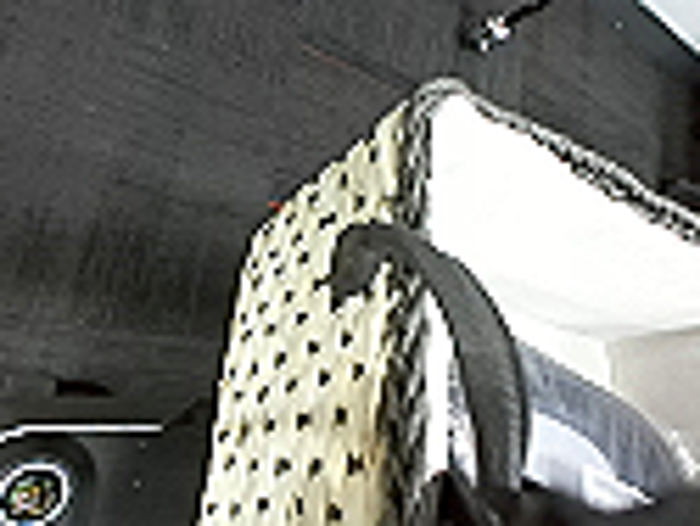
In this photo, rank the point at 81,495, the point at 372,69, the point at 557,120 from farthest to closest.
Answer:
the point at 557,120
the point at 372,69
the point at 81,495

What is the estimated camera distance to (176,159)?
32.12 inches

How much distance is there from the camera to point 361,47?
1042 millimetres

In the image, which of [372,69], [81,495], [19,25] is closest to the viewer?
[81,495]

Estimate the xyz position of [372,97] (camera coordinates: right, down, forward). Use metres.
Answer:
(0.048, -0.340, 1.042)

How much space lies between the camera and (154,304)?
0.772 metres

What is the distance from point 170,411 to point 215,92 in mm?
556

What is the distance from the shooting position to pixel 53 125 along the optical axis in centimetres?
73.1

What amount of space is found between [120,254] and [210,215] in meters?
0.149

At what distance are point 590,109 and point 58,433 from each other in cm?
154.0

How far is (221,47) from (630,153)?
1.318 metres

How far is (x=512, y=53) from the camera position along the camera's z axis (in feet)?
4.287

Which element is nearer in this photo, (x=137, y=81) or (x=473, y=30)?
(x=137, y=81)

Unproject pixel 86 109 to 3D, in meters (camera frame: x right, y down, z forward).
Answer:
(-0.381, -0.223, 0.757)

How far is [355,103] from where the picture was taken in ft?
3.339

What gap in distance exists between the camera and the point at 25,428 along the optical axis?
19.02 inches

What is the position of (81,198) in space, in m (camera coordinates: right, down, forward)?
(-0.380, -0.091, 0.738)

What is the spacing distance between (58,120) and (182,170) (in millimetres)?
174

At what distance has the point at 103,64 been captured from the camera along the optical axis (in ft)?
2.549

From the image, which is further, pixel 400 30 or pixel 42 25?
pixel 400 30

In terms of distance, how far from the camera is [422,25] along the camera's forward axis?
3.763 feet

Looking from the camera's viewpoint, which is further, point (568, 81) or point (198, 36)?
point (568, 81)

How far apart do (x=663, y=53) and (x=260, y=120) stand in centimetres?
156.4
